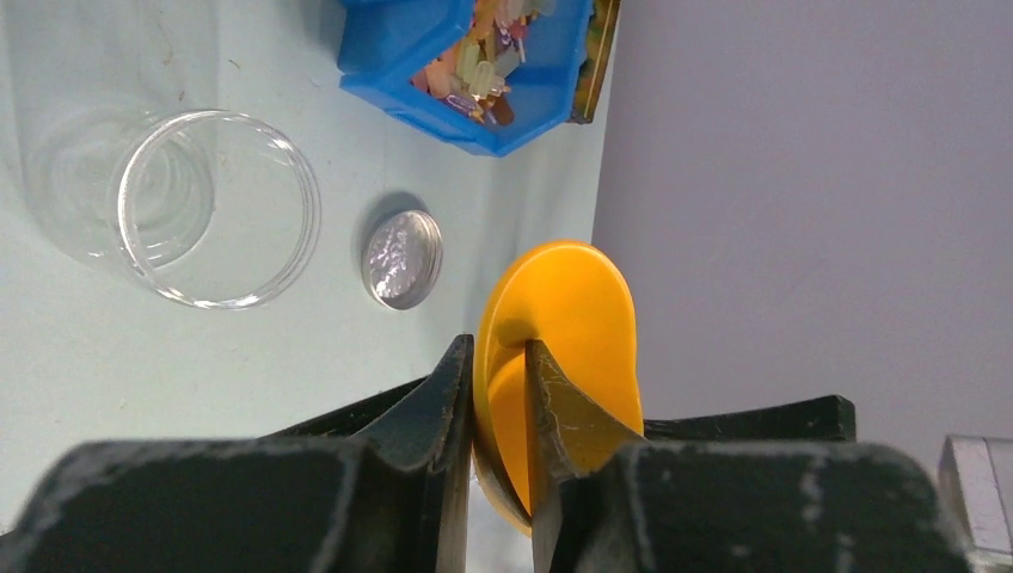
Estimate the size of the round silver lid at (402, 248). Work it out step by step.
Actual size ~ 8.5 cm
Edge pixels: (402, 211), (402, 309)
Apparent size = 309 - 211 = 98 px
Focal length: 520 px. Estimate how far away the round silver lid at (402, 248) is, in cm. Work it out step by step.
Distance from the camera = focal length * actual size / apparent size = 520 * 8.5 / 98 = 45.1 cm
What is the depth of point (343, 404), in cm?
41.8
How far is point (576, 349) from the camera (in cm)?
16.1
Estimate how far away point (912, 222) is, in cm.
64.1
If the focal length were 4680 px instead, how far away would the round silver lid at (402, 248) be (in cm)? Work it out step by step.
Distance from the camera = focal length * actual size / apparent size = 4680 * 8.5 / 98 = 405.9 cm
